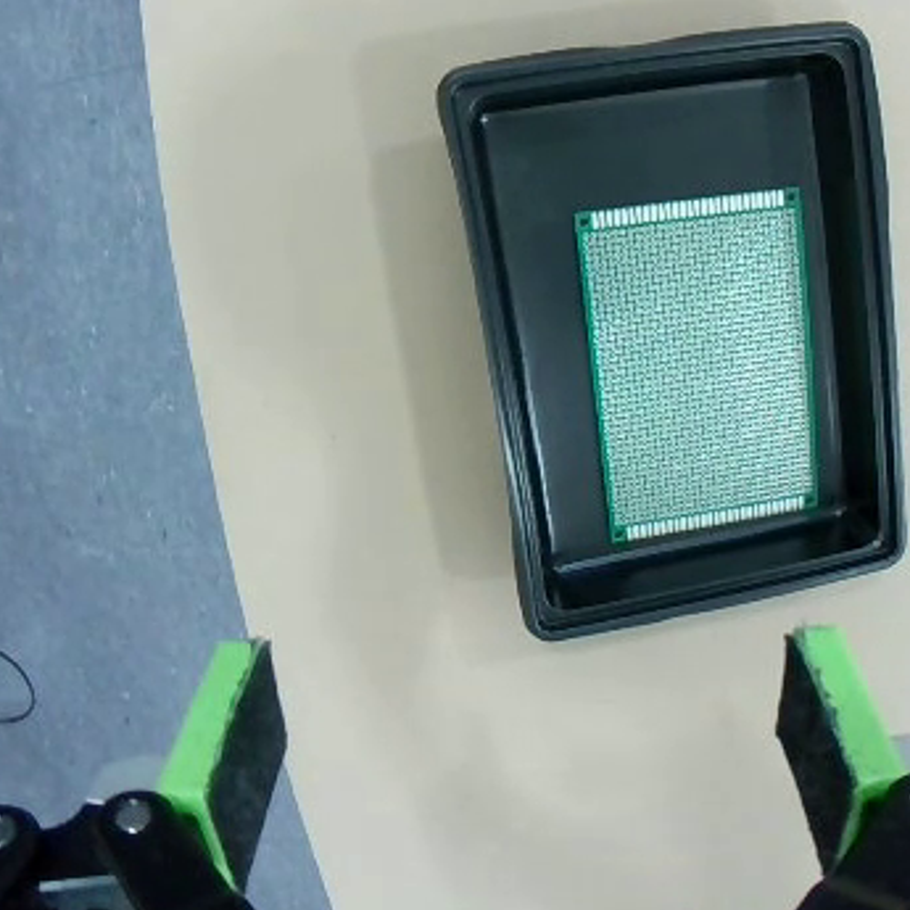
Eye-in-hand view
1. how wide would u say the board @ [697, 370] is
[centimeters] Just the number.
7.7
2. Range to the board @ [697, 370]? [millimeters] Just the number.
327
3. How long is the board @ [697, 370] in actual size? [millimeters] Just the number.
117
